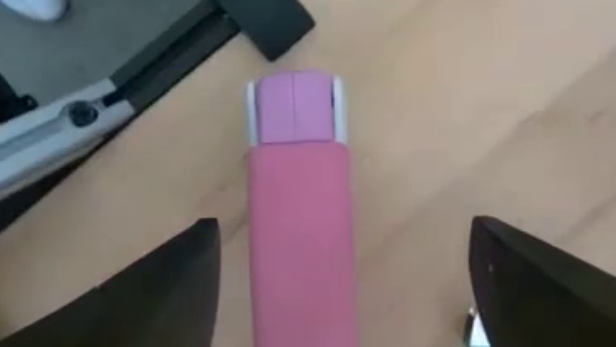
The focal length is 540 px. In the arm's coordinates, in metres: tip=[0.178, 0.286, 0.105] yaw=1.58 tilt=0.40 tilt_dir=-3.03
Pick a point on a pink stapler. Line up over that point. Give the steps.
Pink stapler: at (303, 260)
Spot straight below the gripper: (339, 210)
Error right in the picture ≈ -0.012 m
Error up in the picture ≈ -0.016 m
Picture right, in the arm's axes = (cos(yaw), sin(yaw)) = (cos(1.58), sin(1.58)) = (-0.009, 1.000)
Picture up, in the arm's axes = (-sin(yaw), cos(yaw)) = (-1.000, -0.009)
Move = error right × picture right + error up × picture up = -0.012 × (-0.009, 1.000) + (-0.016) × (-1.000, -0.009) = (0.016, -0.012) m
Goal = tip + move = (0.178, 0.286) + (0.016, -0.012) = (0.194, 0.274) m
Length of the move = √(0.016² + (-0.012)²) = 0.02000 m
Lined up before the move (within 0.02 m)? 0.02000 ≥ 0.02, so no
